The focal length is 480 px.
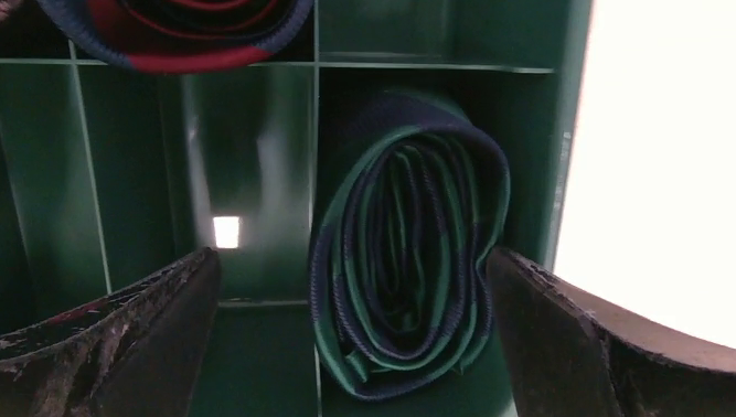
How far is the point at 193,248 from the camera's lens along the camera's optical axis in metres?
0.20

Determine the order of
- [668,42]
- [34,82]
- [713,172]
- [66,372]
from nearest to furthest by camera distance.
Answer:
[66,372], [34,82], [668,42], [713,172]

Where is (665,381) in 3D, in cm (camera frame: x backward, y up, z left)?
(-6.4, -2.3, -4.0)

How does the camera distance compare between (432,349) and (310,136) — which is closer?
(432,349)

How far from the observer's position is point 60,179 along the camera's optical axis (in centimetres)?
18.6

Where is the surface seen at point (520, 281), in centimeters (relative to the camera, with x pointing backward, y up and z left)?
(-12.3, -1.9, -3.9)

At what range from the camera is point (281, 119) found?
189 millimetres

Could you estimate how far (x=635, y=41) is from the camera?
197 millimetres

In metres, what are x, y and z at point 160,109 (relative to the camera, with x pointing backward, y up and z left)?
(-0.181, 0.038, 0.080)

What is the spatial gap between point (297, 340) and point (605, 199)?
0.15 m

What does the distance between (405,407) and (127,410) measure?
0.10 metres

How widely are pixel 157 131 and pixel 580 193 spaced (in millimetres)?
183

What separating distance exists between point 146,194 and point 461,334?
0.12 m

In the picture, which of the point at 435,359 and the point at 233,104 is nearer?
the point at 435,359

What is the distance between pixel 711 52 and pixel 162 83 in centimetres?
22.9

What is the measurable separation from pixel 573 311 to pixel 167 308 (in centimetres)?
8.7

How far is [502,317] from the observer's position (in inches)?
5.43

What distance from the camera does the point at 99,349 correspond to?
3.19 inches

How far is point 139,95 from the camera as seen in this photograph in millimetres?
167

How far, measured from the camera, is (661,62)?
0.20m

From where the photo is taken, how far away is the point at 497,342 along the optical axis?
0.524 feet

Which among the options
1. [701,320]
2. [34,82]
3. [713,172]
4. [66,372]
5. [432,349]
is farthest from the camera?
[701,320]

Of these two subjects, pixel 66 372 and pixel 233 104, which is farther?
pixel 233 104
